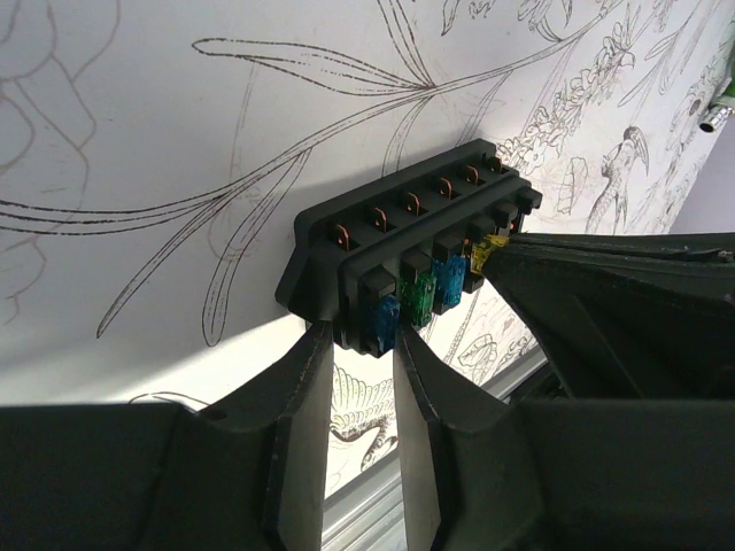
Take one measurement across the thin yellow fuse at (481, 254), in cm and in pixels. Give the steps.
Real size ≈ 1.5 cm
Edge pixels: (470, 269), (496, 235)
Size in the image = √((496 - 470)² + (269 - 235)²) = 43 px
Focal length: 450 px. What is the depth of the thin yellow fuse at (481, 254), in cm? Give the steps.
Depth = focal length × real size / size in the image = 450 × 1.5 / 43 = 15.7 cm
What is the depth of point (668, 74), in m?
0.30
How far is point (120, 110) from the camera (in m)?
0.09
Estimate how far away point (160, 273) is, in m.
0.12
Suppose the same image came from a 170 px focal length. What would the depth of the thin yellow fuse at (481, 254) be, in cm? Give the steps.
Depth = focal length × real size / size in the image = 170 × 1.5 / 43 = 5.9 cm
